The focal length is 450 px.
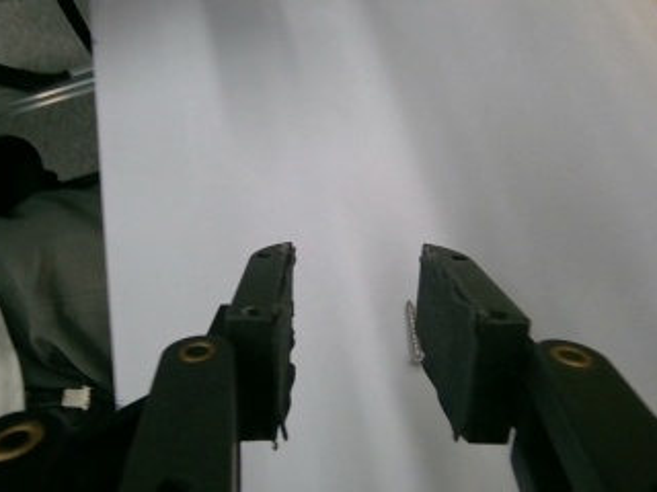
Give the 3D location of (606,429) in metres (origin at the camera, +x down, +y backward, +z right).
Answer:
(0.022, -0.054, 0.033)

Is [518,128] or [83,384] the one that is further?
[83,384]

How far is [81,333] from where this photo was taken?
280mm

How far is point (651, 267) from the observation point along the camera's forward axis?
0.167 meters

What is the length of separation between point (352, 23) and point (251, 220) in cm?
12.0

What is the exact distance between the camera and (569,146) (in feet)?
0.621

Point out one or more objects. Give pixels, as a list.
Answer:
- screw (413, 335)

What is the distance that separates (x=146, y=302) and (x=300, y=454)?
90mm

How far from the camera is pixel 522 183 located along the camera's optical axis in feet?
0.611

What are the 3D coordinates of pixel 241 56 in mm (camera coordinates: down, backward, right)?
(-101, -234, -46)

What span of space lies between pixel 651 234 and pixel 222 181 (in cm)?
17.7

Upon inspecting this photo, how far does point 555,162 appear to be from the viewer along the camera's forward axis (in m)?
0.187

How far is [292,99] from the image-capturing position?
21.9 centimetres

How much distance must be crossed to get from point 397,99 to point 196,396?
0.598ft

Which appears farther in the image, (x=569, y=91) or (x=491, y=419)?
(x=569, y=91)

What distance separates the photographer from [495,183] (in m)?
0.188

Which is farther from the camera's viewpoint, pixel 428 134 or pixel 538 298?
pixel 428 134

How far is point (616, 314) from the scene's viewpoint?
0.163 meters
